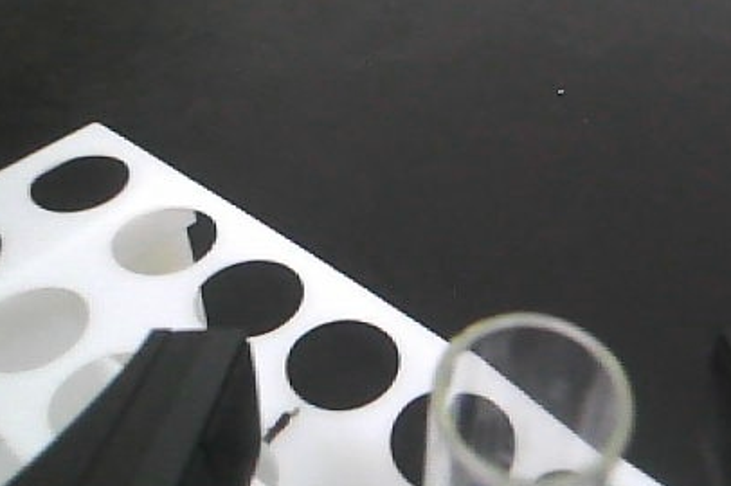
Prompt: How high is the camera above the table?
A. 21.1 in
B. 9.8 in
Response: B.

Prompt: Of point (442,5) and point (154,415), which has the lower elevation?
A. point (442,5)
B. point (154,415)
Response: A.

